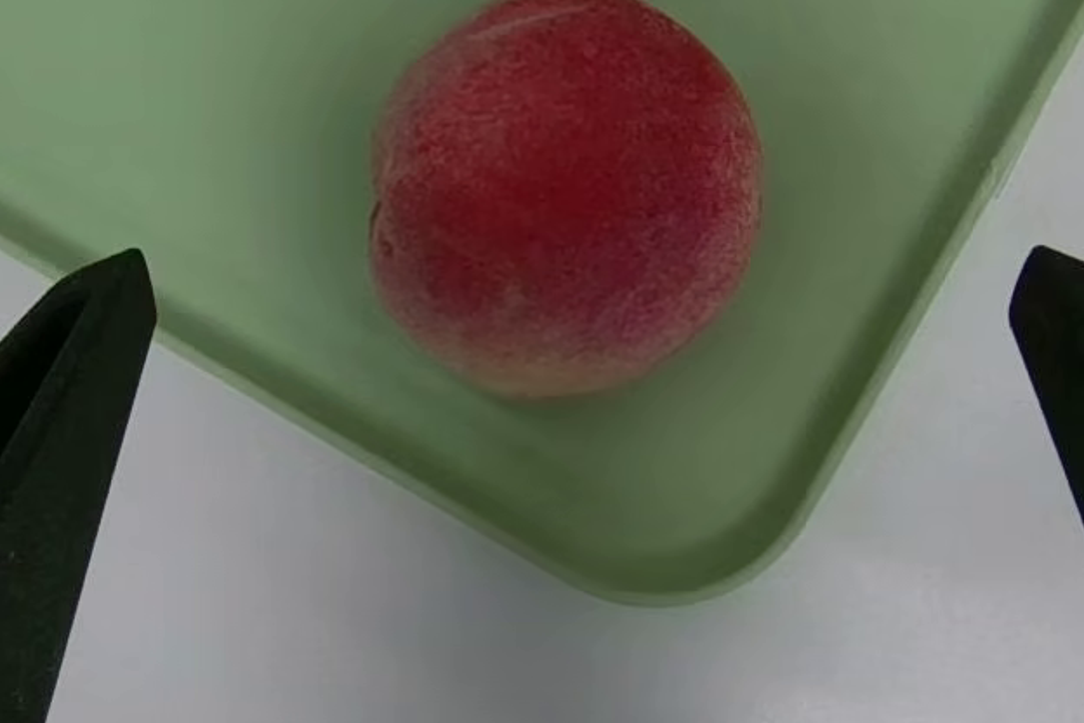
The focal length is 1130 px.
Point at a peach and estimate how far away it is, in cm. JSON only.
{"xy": [568, 186], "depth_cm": 17.0}
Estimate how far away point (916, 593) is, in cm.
23.1
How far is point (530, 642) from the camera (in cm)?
24.4
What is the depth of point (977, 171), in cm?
22.9
